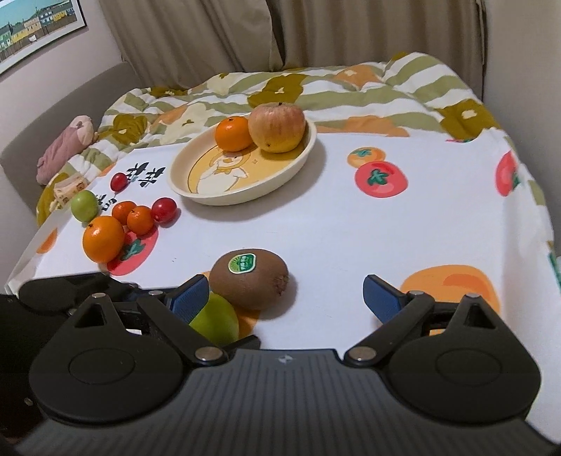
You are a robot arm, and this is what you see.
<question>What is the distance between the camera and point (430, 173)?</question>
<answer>0.260 metres</answer>
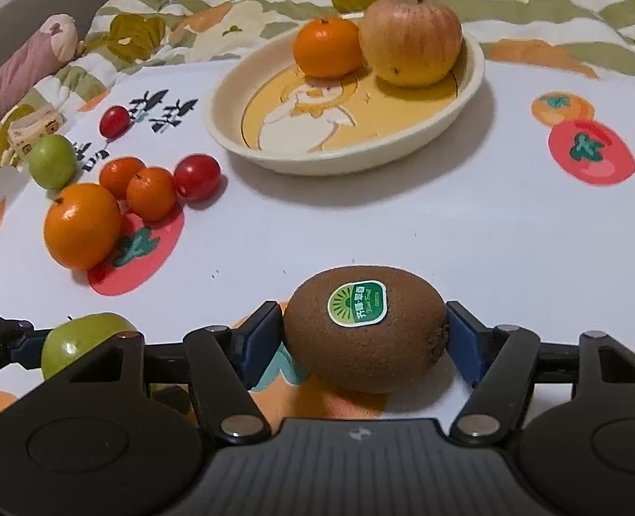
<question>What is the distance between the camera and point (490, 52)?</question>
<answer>0.577 metres</answer>
